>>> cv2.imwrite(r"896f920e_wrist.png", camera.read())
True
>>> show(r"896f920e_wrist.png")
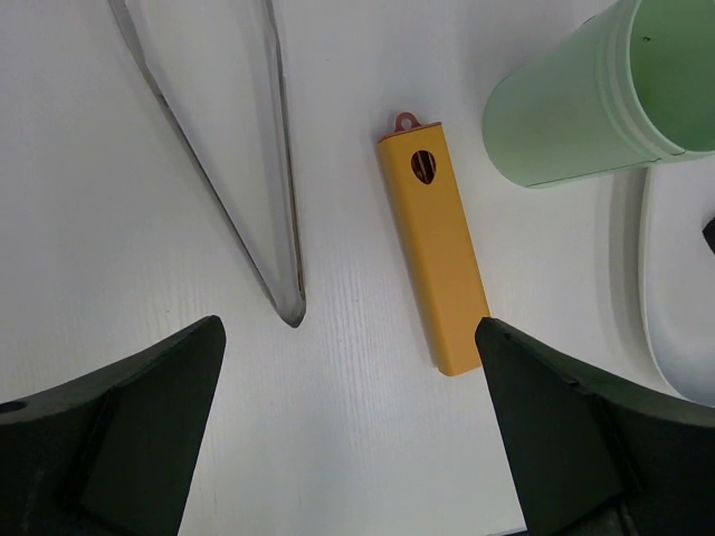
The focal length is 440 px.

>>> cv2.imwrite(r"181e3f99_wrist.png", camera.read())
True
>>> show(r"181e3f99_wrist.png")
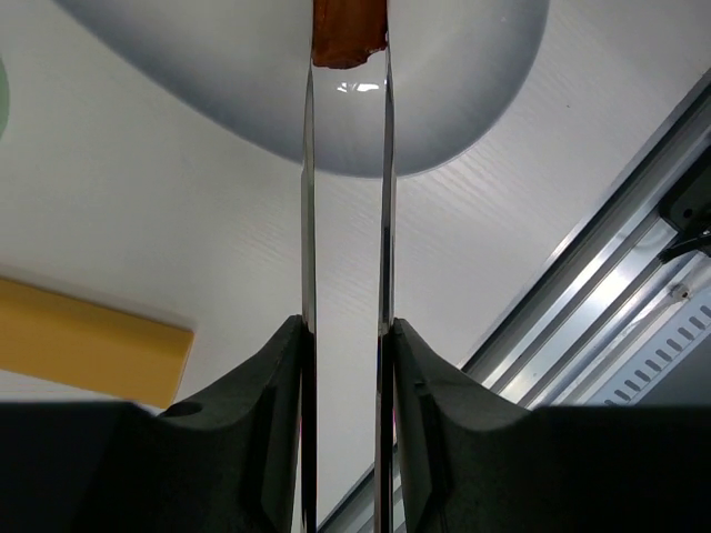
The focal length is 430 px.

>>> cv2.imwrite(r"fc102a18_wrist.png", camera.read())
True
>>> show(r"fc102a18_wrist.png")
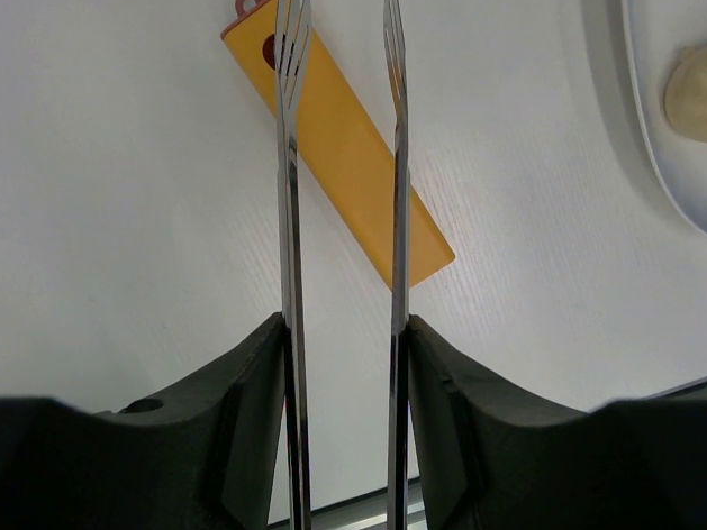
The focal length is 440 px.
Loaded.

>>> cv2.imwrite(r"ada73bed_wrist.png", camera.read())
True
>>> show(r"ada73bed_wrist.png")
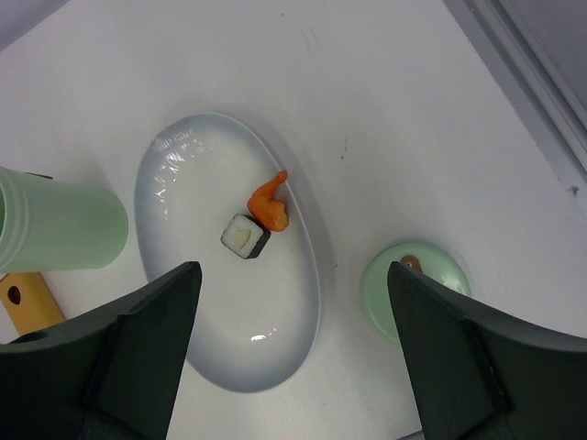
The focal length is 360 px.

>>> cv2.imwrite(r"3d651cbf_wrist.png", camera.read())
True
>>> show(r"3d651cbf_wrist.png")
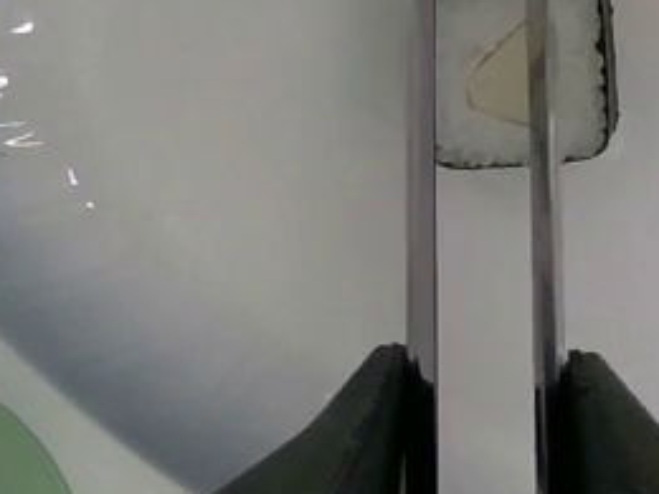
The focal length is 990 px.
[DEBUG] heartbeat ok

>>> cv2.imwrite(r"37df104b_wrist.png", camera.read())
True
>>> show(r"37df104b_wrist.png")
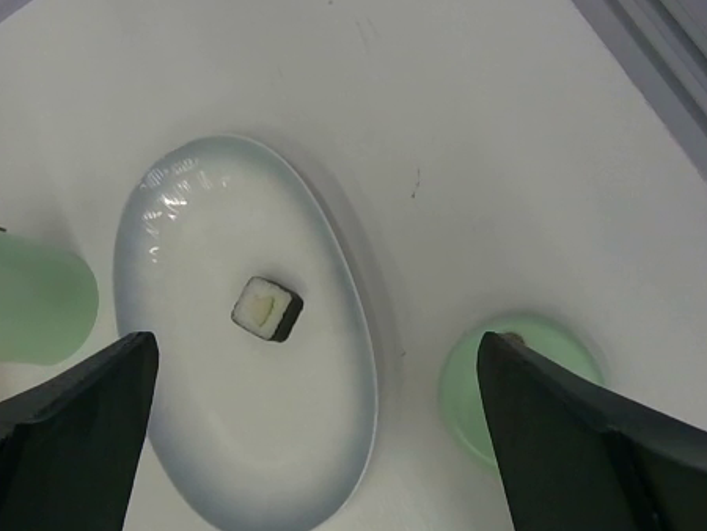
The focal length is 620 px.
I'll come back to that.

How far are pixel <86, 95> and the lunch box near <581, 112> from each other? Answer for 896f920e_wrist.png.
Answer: Approximately 13.3 inches.
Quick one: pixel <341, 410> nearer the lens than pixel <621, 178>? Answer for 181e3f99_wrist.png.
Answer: no
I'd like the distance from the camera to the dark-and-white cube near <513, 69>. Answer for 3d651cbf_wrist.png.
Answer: Looks like 8.2 inches.
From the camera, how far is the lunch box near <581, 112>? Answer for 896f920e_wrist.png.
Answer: Its depth is about 10.4 inches.
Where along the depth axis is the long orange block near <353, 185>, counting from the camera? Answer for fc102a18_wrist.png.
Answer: Looks like 11.2 inches.
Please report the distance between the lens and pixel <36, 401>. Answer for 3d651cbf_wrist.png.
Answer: 11.5 inches or so.
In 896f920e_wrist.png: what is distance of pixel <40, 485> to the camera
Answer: 2.5 inches or so.
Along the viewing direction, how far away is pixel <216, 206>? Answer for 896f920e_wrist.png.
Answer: It's roughly 13.2 inches from the lens.
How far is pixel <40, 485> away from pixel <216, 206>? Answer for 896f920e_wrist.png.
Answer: Straight line: 11.4 inches.
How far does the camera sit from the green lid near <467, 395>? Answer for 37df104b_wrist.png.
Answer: The green lid near <467, 395> sits about 16.4 inches away.
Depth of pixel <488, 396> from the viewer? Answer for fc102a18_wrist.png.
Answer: I'd say 3.1 inches.
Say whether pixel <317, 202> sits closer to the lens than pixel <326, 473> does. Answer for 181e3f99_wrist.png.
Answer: yes
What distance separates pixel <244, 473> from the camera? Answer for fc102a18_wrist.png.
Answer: 3.4 inches or so.
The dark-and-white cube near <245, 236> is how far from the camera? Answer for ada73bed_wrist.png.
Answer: It's about 15.4 inches away.
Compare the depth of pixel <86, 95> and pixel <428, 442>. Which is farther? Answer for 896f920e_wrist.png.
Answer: It would be pixel <428, 442>.
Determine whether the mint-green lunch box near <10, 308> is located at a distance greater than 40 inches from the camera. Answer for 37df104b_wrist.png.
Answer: no
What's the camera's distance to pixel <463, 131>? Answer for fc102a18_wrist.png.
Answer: 11.9 inches, roughly.
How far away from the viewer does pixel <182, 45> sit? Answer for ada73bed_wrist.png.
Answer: Roughly 18.3 inches.
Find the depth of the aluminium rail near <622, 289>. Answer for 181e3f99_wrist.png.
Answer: It's roughly 12.3 inches from the lens.
